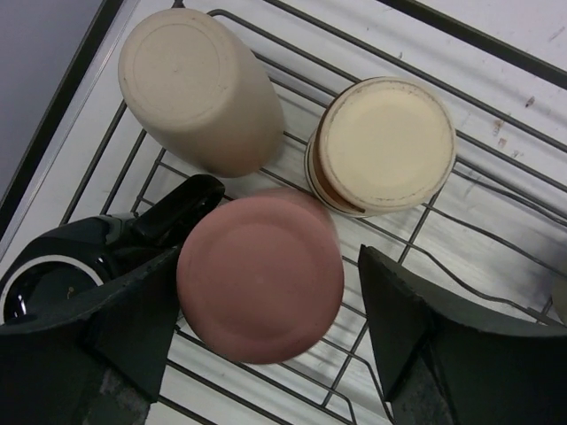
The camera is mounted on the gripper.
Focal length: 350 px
Q1. If I tell a helper to swap the beige cup at [196, 88] with the cream-bottomed cup at [383, 146], in which direction would they carry the cream-bottomed cup at [383, 146] across the image, left or right?
(A) left
(B) right
A1. A

Q2. With left and right reversed by mistake, which of the cream-bottomed cup at [383, 146] or the beige cup at [196, 88] would be picked as 'the one on the left'?
(A) the cream-bottomed cup
(B) the beige cup
A2. A

Q3. If a hand at the photo's centre reaches for the rack at [469, 170], does it go left or right?
(A) left
(B) right
A3. B

Q4. Would cropping away the right half of this picture keep the part of the rack at [469, 170] in view?
(A) yes
(B) no
A4. B

